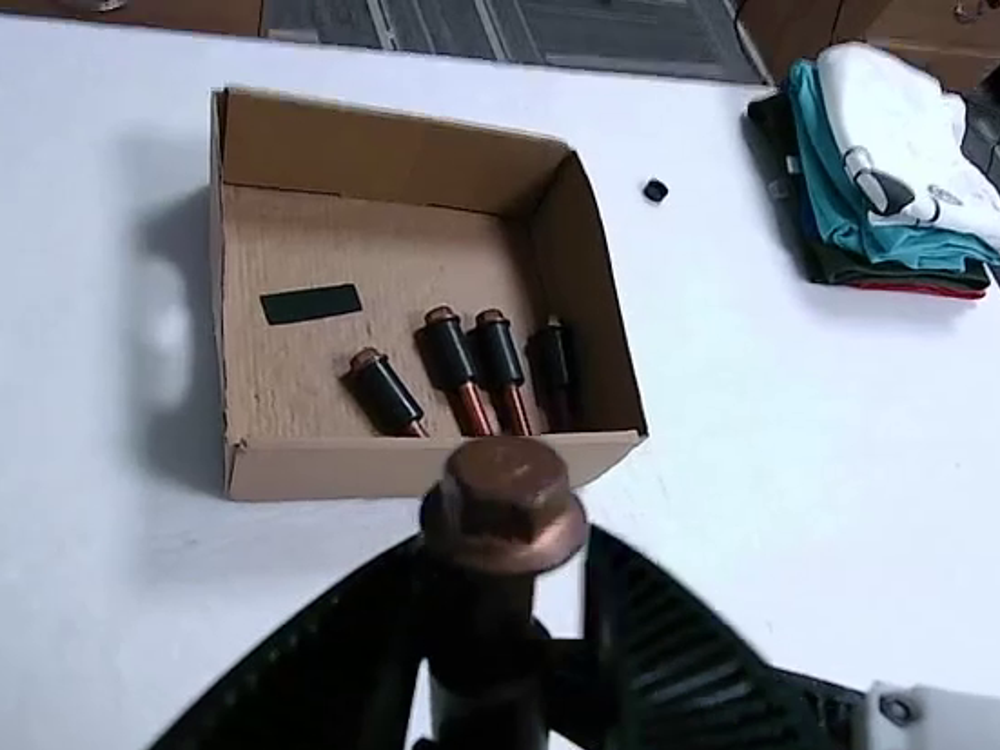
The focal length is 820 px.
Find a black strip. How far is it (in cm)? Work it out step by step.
Pixel: (291, 307)
Endpoints: (264, 311), (359, 297)
Size in the image = sqrt((359 - 264)**2 + (311 - 297)**2) = 96 px
Actual size ~ 5.1 cm
Depth = focal length * actual size / size in the image = 820 * 5.1 / 96 = 43.6 cm
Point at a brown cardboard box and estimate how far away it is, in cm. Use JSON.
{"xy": [429, 213], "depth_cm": 49.7}
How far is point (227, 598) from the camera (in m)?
0.36
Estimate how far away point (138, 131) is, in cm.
45.7
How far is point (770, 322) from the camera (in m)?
0.57
